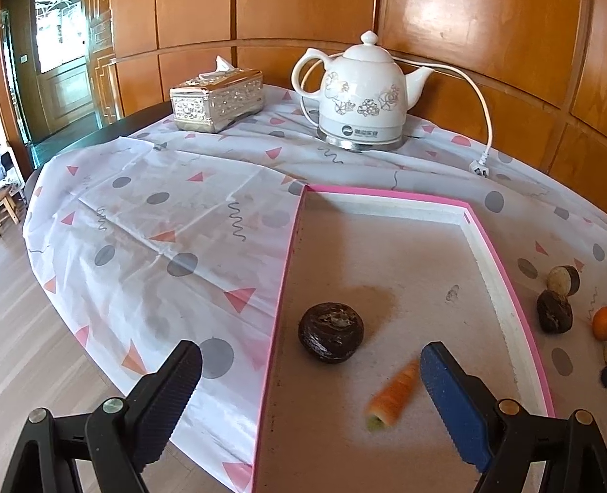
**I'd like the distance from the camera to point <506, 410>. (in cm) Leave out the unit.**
5.9

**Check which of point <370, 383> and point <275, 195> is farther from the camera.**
point <275, 195>

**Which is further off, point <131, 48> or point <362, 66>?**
point <131, 48>

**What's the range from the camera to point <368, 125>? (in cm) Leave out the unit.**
42.4

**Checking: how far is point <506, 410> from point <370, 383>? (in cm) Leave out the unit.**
12.6

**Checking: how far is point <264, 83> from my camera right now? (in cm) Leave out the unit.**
66.1

